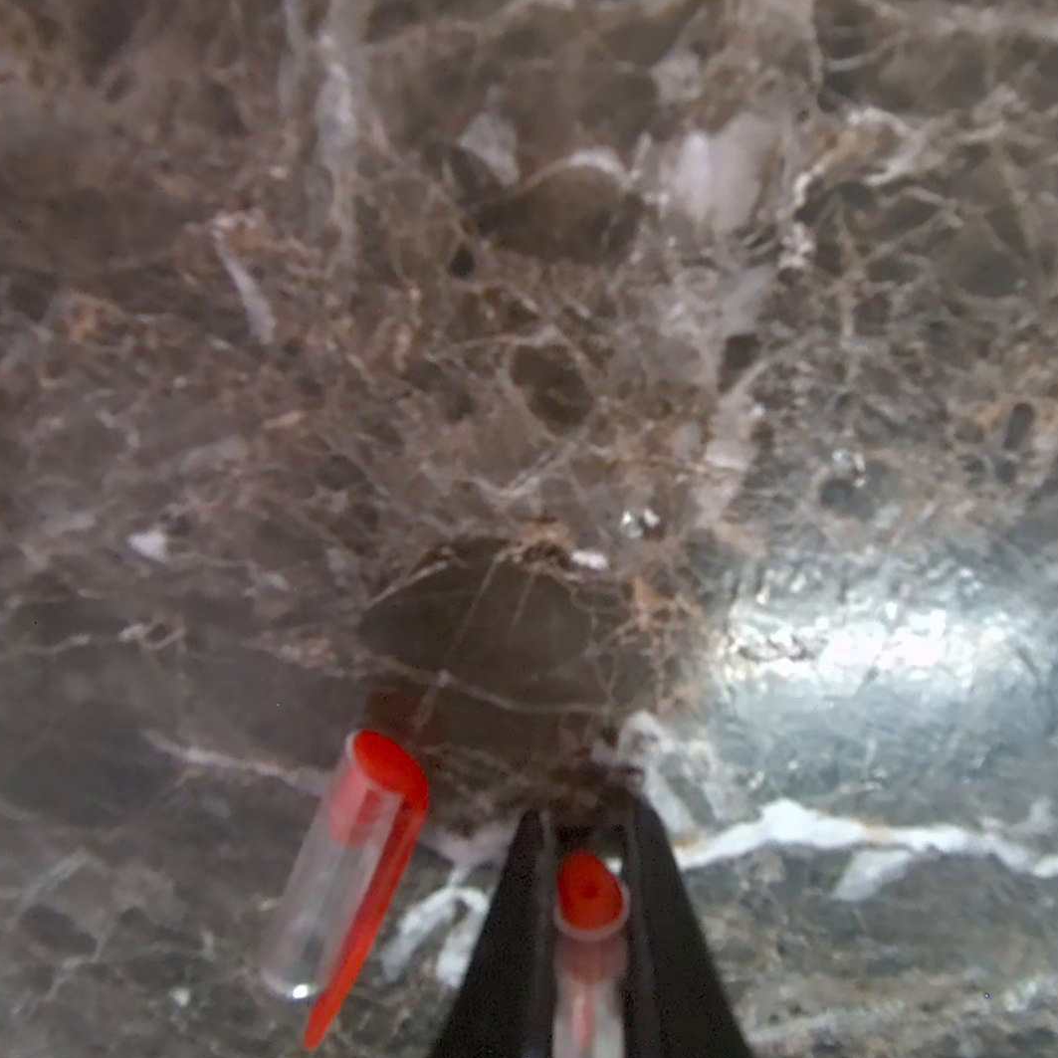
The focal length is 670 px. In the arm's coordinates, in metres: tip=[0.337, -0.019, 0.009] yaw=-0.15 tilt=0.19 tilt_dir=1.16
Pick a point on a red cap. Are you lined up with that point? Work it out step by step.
Red cap: pixel (589, 895)
Where the gripper would land: (579, 835)
Offset right in the image: about 0.002 m
Offset up in the image: about -0.007 m
Image right, in the arm's axes = (cos(yaw), sin(yaw)) = (cos(-0.15), sin(-0.15)) = (0.989, -0.149)
Image up, in the arm's axes = (-sin(yaw), cos(yaw)) = (0.149, 0.989)
Move = offset right * image right + offset up * image up = 0.002 * (0.989, -0.149) + (-0.007) * (0.149, 0.989) = (0.001, -0.007) m
New position = tip + move = (0.337, -0.019) + (0.001, -0.007) = (0.338, -0.026) m
Distance to move = sqrt(0.001^2 + (-0.007)^2) = 0.007 m
Lined up (within 0.02 m)? 0.007 < 0.02, so yes
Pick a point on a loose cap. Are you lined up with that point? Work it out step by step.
Loose cap: pixel (350, 862)
Where the gripper would land: (579, 835)
Offset right in the image: about -0.030 m
Offset up in the image: about 0.004 m
Image right, in the arm's axes = (cos(yaw), sin(yaw)) = (cos(-0.15), sin(-0.15)) = (0.989, -0.149)
Image up, in the arm's axes = (-sin(yaw), cos(yaw)) = (0.149, 0.989)
Move = offset right * image right + offset up * image up = -0.030 * (0.989, -0.149) + 0.004 * (0.149, 0.989) = (-0.029, 0.008) m
New position = tip + move = (0.337, -0.019) + (-0.029, 0.008) = (0.308, -0.011) m
Distance to move = sqrt((-0.029)^2 + 0.008^2) = 0.030 m
Lined up (within 0.02 m)? 0.030 >= 0.02, so no
